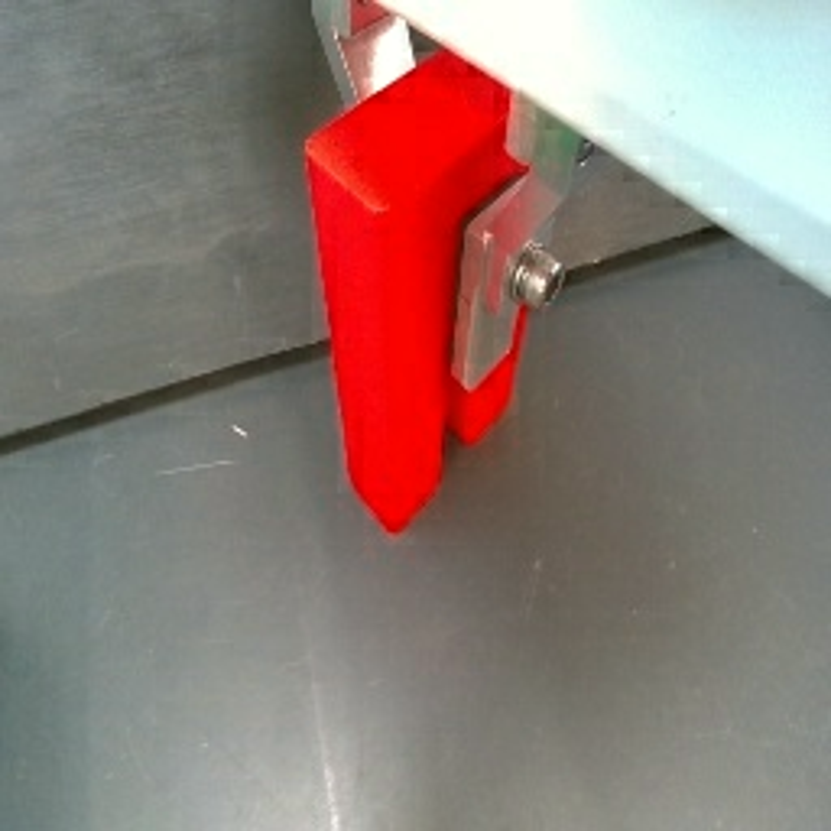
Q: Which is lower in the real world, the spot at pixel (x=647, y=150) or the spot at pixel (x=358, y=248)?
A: The one that's lower is the spot at pixel (x=358, y=248).
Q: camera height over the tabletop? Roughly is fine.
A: The lens's height over the tabletop is 156 millimeters.
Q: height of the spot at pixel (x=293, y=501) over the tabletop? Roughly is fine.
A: The spot at pixel (x=293, y=501) is 0 millimeters above the tabletop.
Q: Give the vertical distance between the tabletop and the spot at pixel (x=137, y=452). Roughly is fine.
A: Relative to the tabletop, the height of the spot at pixel (x=137, y=452) is 0 millimeters.
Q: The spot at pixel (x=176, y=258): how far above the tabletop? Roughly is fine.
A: Relative to the tabletop, the height of the spot at pixel (x=176, y=258) is 35 millimeters.
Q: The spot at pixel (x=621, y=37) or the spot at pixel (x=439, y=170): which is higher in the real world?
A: Of the spot at pixel (x=621, y=37) and the spot at pixel (x=439, y=170), the spot at pixel (x=621, y=37) is higher.
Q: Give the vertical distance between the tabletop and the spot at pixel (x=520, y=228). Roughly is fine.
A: The spot at pixel (x=520, y=228) is 82 millimeters above the tabletop.
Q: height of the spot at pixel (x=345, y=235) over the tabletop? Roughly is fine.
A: Relative to the tabletop, the height of the spot at pixel (x=345, y=235) is 84 millimeters.
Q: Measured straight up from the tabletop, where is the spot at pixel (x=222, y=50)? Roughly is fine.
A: Measured up from the tabletop, the spot at pixel (x=222, y=50) is at 73 millimeters.
